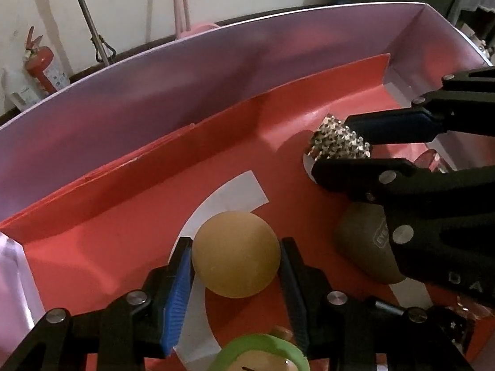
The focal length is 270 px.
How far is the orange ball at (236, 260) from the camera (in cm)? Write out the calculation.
Physical span ≈ 3.7 cm
Edges: (236, 211), (236, 298)
Apparent span = 298 − 211 = 87 px
Distance from the camera = focal length × physical span / apparent span = 270 × 3.7 / 87 = 11.5 cm
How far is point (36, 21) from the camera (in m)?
0.699
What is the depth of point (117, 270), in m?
0.121
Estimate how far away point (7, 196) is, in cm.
9.9
